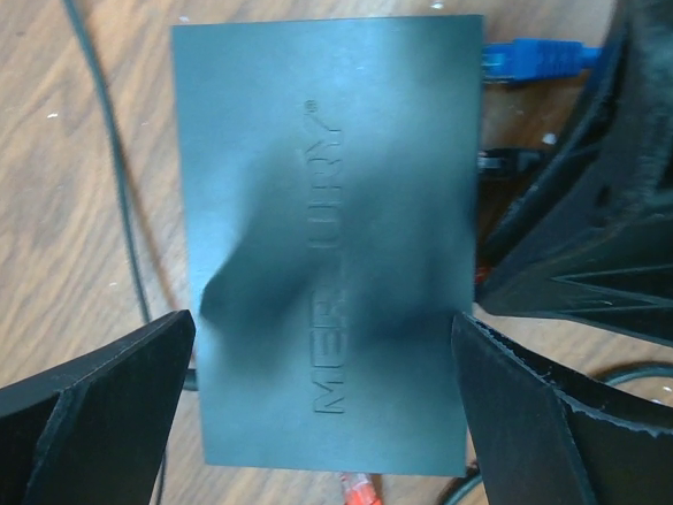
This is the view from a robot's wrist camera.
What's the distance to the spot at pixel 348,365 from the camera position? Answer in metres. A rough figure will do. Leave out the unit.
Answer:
0.16
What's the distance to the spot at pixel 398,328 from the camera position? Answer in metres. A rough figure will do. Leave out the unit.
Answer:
0.15
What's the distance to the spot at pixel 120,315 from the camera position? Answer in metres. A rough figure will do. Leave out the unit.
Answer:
0.19
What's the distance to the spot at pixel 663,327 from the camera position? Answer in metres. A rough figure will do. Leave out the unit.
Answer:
0.12
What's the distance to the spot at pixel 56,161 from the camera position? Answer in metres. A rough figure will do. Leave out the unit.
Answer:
0.18
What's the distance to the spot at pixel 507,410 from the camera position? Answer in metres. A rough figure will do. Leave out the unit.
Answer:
0.09
